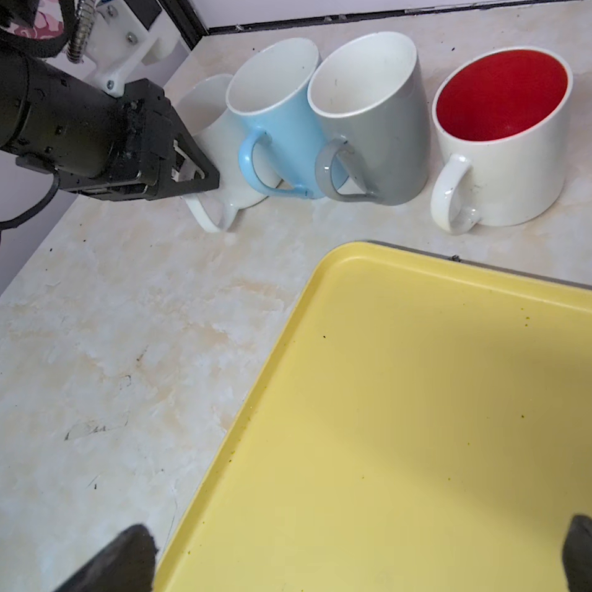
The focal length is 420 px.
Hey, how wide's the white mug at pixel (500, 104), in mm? The breadth of the white mug at pixel (500, 104) is about 80 mm.
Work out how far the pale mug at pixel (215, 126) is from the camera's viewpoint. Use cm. The pale mug at pixel (215, 126) has a depth from the camera of 34.9 cm.
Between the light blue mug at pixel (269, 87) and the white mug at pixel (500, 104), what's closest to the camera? For the light blue mug at pixel (269, 87) versus the white mug at pixel (500, 104), closer to the camera is the white mug.
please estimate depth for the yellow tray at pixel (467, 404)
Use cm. The camera sees the yellow tray at pixel (467, 404) at a depth of 26.0 cm.
